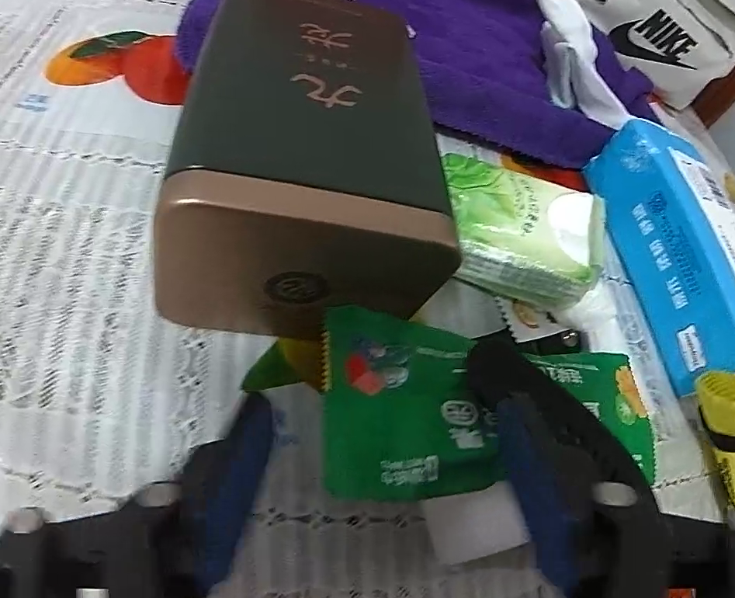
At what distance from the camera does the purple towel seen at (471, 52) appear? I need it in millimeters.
Its depth is about 302 mm.

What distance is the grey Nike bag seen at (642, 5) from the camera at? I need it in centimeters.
The depth is 36.8 cm.

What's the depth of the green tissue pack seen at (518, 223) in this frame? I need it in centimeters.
18.0 cm.

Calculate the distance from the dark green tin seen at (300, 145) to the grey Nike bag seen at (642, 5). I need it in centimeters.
Straight line: 47.7 cm.

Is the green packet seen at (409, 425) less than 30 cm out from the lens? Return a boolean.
True

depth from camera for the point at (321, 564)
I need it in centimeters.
12.5 cm or so.

